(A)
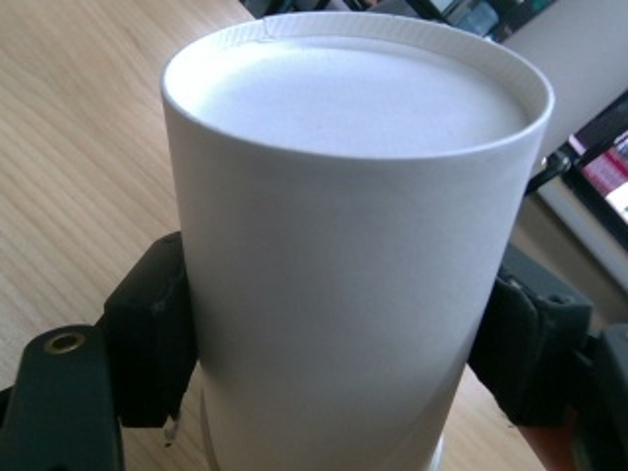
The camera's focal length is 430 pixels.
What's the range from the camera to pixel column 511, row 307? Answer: Roughly 7.2 cm.
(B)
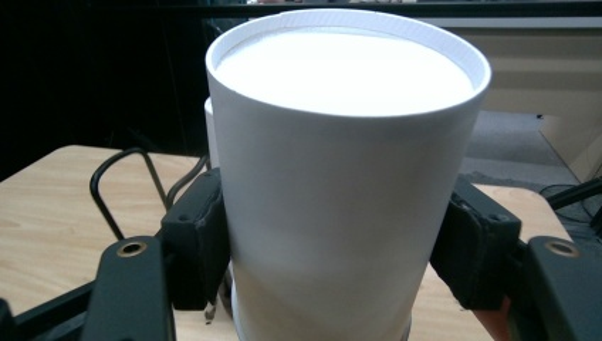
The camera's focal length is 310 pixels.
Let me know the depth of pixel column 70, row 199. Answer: Depth: 45.1 cm.
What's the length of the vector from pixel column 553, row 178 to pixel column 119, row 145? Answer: That's roughly 211.5 cm.
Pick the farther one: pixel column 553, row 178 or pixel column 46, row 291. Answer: Pixel column 553, row 178, it's more distant.
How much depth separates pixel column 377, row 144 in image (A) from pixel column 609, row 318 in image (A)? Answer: By about 149.9 cm.
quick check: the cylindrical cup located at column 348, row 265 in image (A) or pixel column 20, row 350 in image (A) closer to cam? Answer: The cylindrical cup located at column 348, row 265 in image (A) is closer.
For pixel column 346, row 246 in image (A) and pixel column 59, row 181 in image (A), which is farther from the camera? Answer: My answer is pixel column 59, row 181 in image (A).
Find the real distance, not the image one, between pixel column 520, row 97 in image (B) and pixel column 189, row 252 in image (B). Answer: The distance is about 162.7 cm.
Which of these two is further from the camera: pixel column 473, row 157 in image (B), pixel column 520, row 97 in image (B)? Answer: Probably pixel column 473, row 157 in image (B).
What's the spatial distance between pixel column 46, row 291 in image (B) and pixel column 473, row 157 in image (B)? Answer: About 182.8 cm, straight-line.
